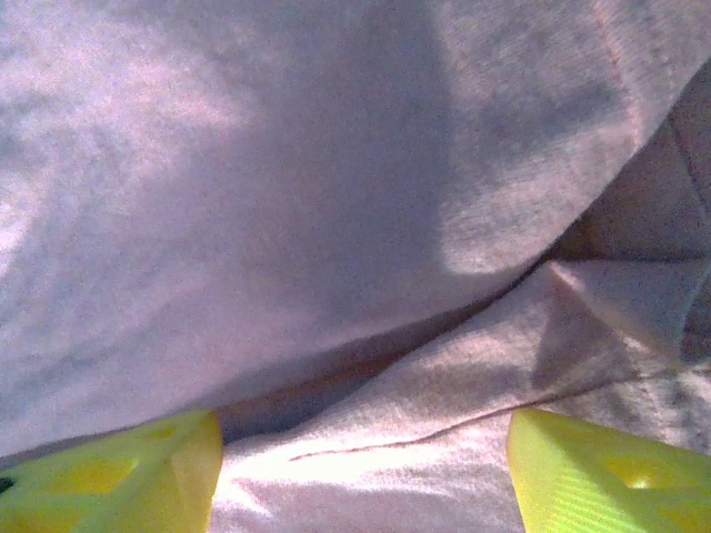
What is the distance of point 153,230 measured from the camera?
0.437 ft

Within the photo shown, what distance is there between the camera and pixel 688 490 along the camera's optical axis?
60 mm

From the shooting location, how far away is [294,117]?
0.108 meters

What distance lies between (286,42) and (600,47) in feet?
0.222

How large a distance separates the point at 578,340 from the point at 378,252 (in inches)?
1.96

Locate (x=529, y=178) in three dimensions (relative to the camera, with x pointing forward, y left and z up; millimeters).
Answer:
(78, -31, 17)

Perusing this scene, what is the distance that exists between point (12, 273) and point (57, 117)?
0.074m

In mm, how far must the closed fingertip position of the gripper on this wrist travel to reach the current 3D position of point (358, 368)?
26

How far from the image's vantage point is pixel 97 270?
149mm

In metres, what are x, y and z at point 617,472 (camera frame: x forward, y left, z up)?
(0.072, -0.043, -0.034)

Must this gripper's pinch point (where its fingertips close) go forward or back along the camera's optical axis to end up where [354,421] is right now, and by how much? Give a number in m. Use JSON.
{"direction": "forward", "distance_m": 0.018}

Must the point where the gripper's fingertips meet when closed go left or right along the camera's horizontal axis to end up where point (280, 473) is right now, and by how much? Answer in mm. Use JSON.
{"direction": "left", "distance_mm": 25}

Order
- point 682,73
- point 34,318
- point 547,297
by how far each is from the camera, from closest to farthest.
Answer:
1. point 682,73
2. point 547,297
3. point 34,318

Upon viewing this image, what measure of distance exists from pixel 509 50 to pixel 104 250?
5.31 inches

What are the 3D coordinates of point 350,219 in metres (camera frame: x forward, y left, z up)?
(0.112, 0.002, 0.013)

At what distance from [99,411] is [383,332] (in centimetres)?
12.0

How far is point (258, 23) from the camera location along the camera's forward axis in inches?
4.05

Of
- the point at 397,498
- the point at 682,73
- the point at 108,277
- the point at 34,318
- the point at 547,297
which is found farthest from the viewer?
the point at 34,318

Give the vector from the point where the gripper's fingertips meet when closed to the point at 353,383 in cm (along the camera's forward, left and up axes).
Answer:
(2.6, 0.2, 0.4)

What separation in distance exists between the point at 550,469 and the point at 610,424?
0.096 feet

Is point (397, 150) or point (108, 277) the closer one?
point (397, 150)

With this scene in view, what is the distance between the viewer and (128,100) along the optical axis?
0.406 ft

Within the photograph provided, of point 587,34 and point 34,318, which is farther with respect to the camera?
point 34,318

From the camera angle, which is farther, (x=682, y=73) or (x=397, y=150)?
(x=397, y=150)

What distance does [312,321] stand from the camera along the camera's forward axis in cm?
12.3

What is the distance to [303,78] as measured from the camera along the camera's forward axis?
106 mm

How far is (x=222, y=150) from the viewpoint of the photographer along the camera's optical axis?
11.6 cm
